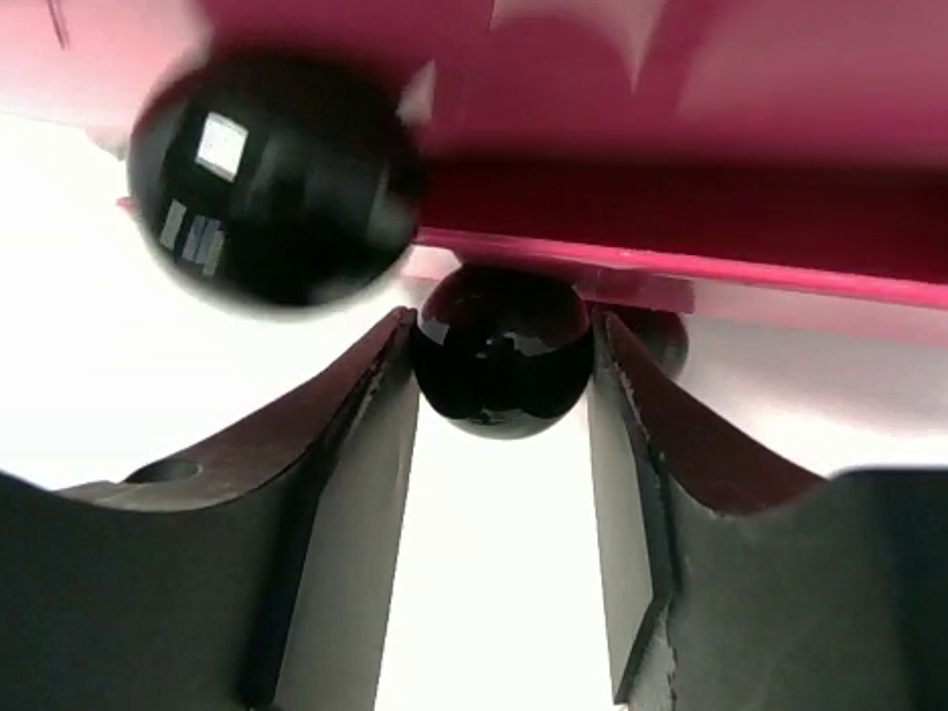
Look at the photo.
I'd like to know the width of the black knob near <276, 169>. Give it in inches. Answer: around 1.3 in
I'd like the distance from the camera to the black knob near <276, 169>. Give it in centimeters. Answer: around 8.6 cm
